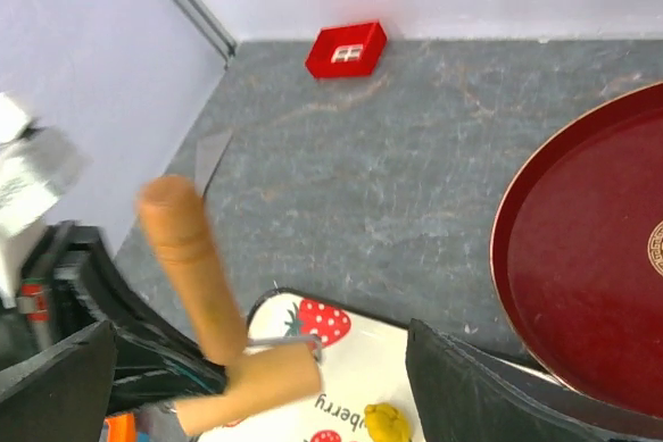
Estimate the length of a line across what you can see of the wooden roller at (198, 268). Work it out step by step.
Physical size: about 2.5 cm
Edges: (169, 279), (219, 261)
Size in pixels = sqrt((219 - 169)^2 + (279 - 261)^2) = 53 px
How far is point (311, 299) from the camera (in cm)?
56.2
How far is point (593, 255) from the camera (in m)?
0.418
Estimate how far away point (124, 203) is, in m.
0.891
